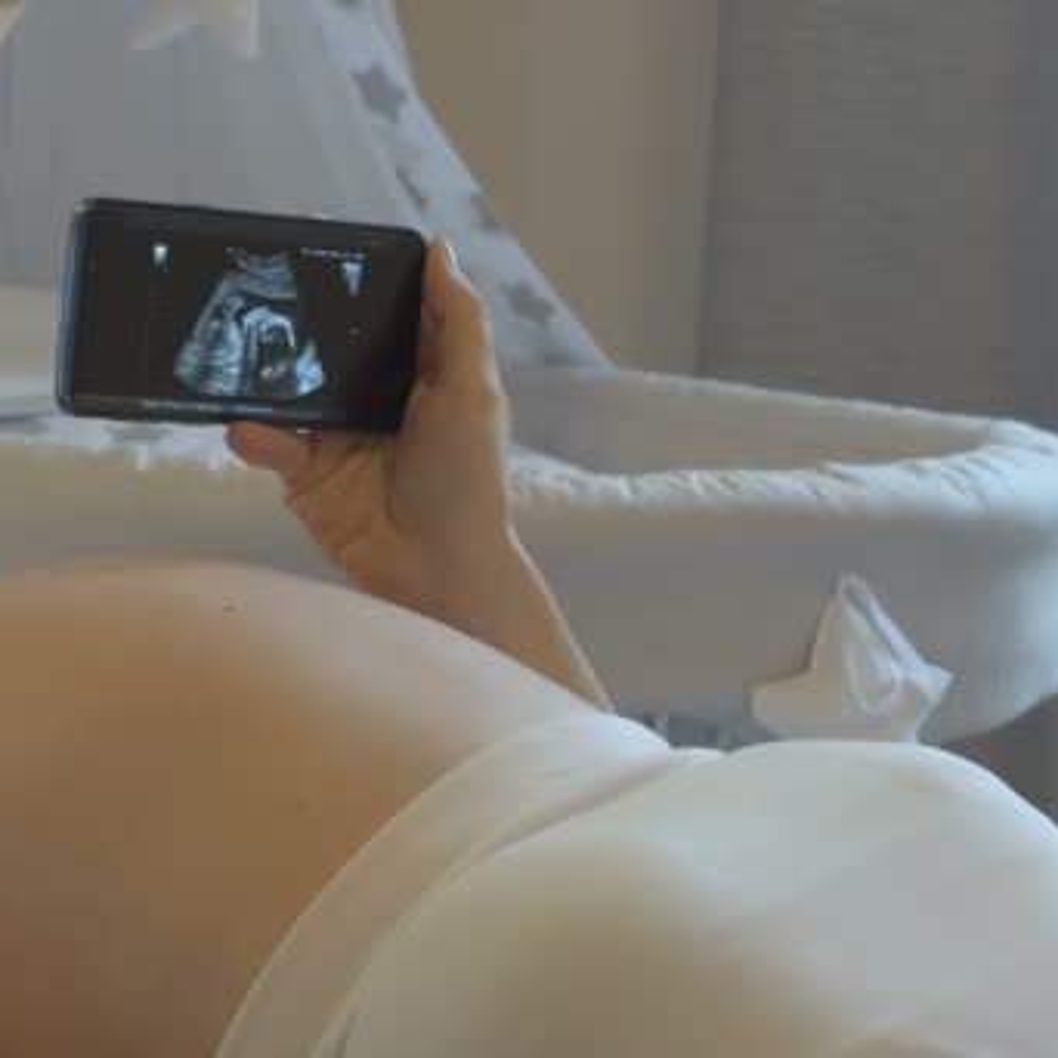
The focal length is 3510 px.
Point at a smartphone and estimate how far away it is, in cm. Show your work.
Location: (236, 317)
Edge pixels: (63, 307), (416, 329)
Span in the image = sqrt((416 - 63)^2 + (329 - 307)^2) = 354 px
Physical span: about 14.3 cm
Depth = focal length * physical span / span in the image = 3510 * 14.3 / 354 = 141.8 cm
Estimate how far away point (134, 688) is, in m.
1.25
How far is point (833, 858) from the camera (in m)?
1.11
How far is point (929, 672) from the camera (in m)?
2.10
